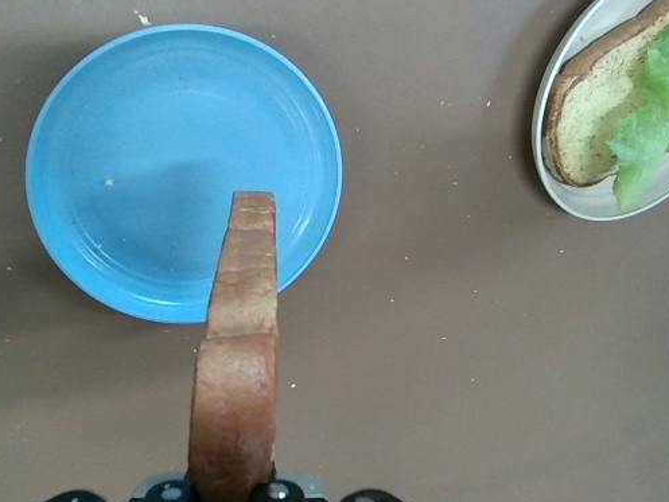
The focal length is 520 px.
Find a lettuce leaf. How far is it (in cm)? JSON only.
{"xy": [658, 127], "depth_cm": 37.3}
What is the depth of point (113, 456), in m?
0.443
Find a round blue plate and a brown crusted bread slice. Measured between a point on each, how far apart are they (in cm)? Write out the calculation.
Round blue plate: at (174, 119), depth ≈ 32.7 cm
Brown crusted bread slice: at (233, 408), depth ≈ 12.0 cm
Gap in the image plane ≈ 13.1 cm
Depth gap = 32.7 − 12.0 = 20.7 cm
Distance = √(gap in the image plane² + depth gap²) = √(13.1² + 20.7²) = 24.5 cm
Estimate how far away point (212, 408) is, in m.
0.120
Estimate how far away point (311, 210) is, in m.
0.367
